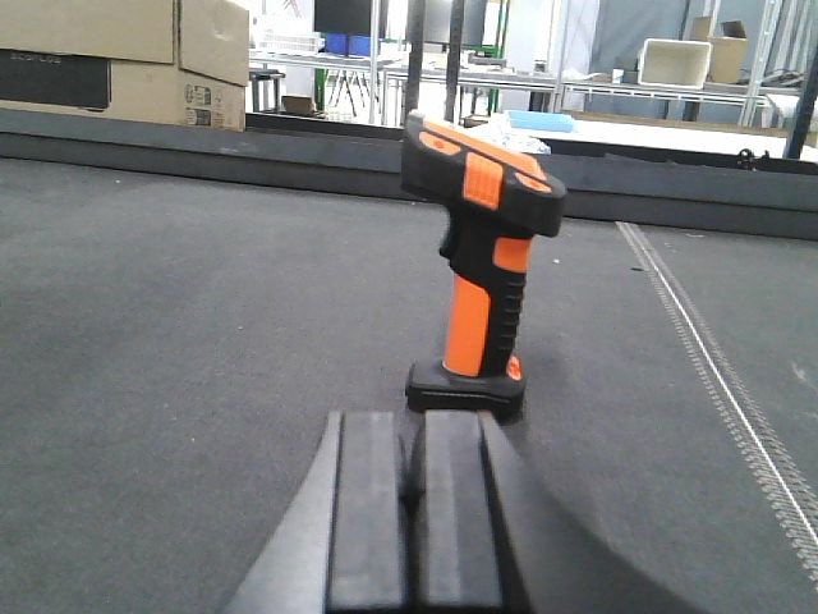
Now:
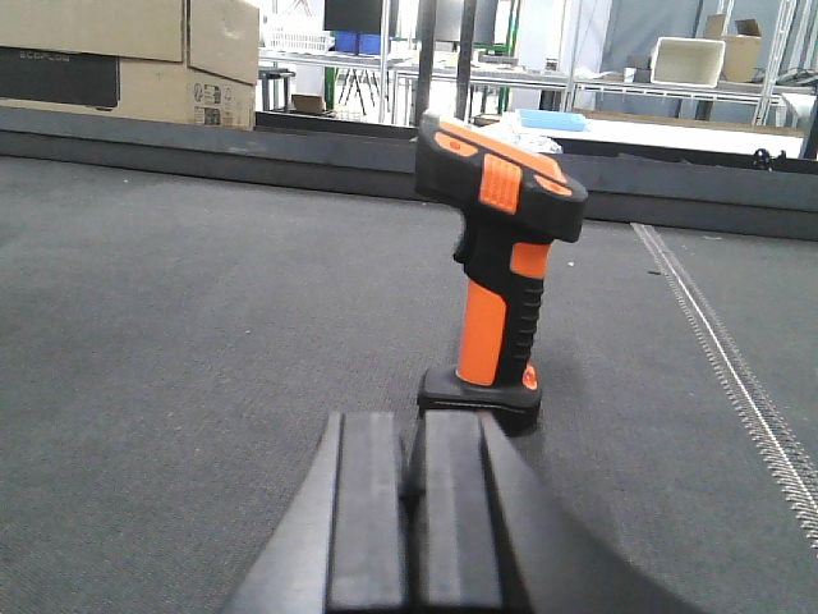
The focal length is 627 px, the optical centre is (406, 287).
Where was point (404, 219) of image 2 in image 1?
[394, 218]
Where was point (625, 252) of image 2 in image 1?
[610, 250]
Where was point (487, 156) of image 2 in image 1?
[470, 155]
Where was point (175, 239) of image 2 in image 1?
[168, 238]
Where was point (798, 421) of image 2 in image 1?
[772, 410]
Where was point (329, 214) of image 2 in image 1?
[319, 213]
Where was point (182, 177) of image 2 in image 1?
[173, 177]
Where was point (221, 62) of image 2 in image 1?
[212, 63]
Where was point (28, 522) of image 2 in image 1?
[30, 508]
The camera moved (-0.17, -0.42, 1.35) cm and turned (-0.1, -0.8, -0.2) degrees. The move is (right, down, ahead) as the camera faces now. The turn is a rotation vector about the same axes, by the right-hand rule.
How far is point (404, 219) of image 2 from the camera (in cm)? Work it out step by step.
Same point in image 1: (394, 218)
Lens distortion: small
Corrected for the turn = (394, 218) rotated by (0.1, 0.8, 0.2) degrees = (403, 217)
Shift in y = 217 - 219 = -2 px, too small to triangulate
Estimated depth ≈ 82.2 cm
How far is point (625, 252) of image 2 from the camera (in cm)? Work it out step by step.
Same point in image 1: (610, 250)
Lens distortion: small
Corrected for the turn = (610, 250) rotated by (0.1, 0.8, 0.2) degrees = (620, 249)
Shift in x = 620 - 625 = -5 px, too small to triangulate
Estimated depth ≈ 74.2 cm
